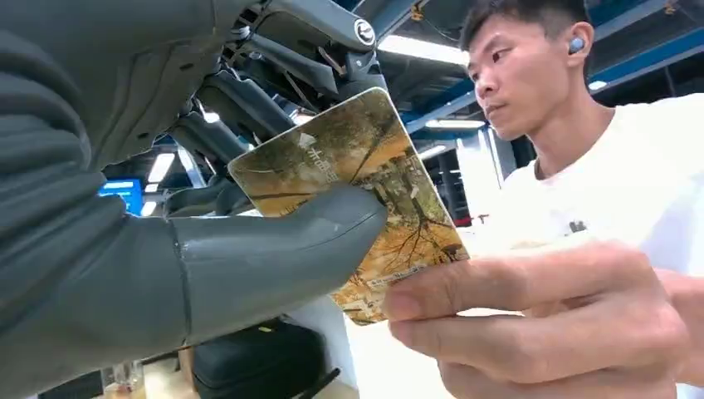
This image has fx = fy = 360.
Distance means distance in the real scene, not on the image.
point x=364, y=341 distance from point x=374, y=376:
2.6 centimetres
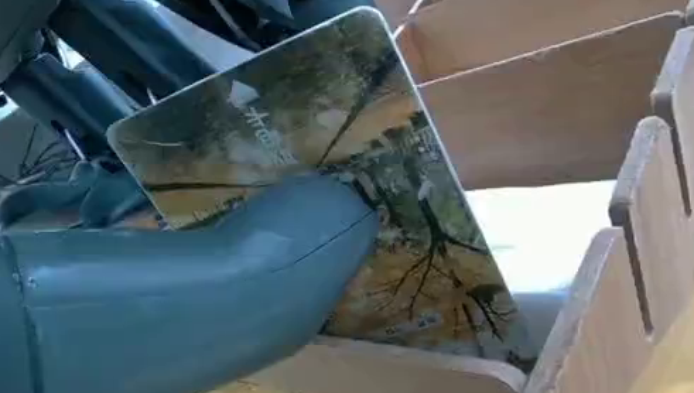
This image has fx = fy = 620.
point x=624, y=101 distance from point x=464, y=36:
7.9 centimetres
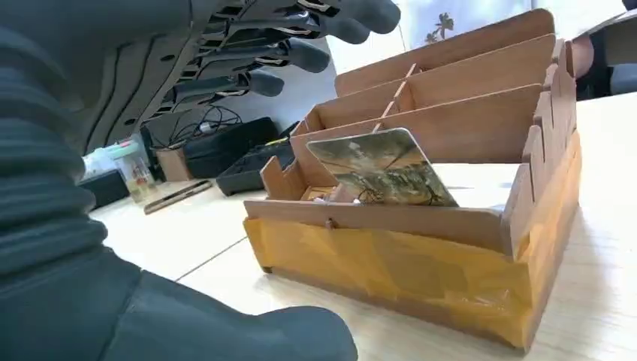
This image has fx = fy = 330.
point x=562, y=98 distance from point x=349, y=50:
36.3 centimetres
